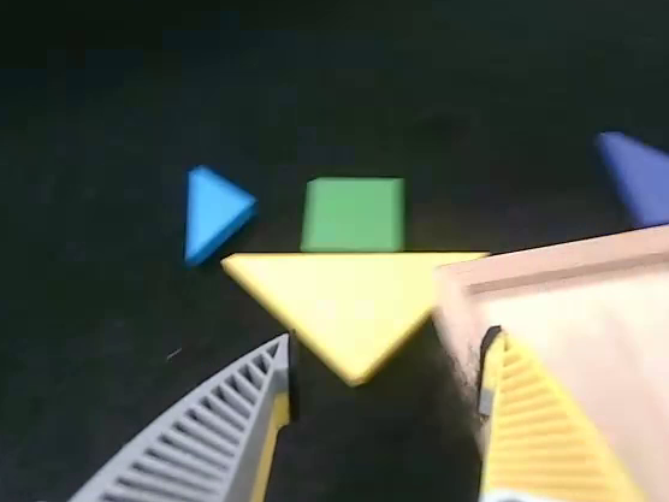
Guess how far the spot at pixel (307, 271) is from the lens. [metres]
~0.195 m

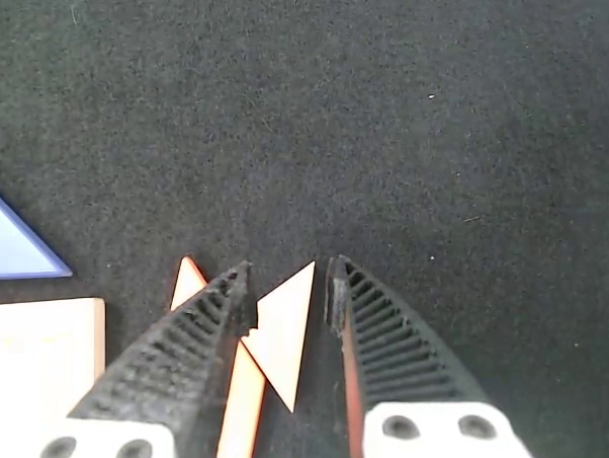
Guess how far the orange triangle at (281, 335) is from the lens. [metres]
~0.148 m

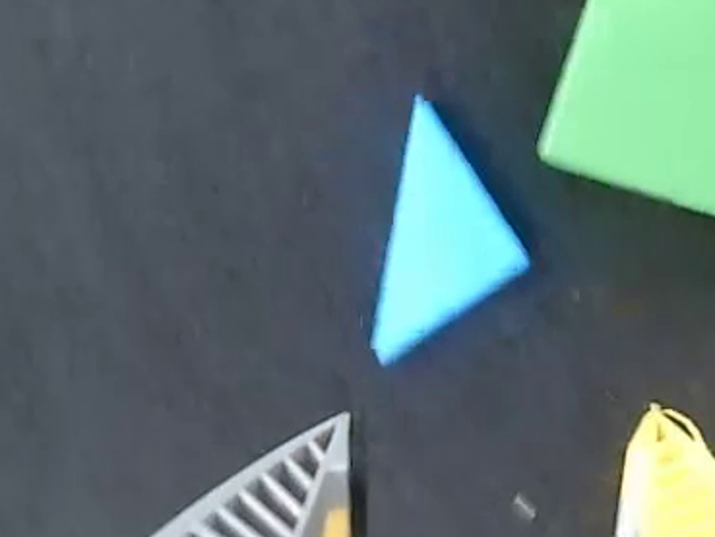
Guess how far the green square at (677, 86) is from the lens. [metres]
~0.140 m

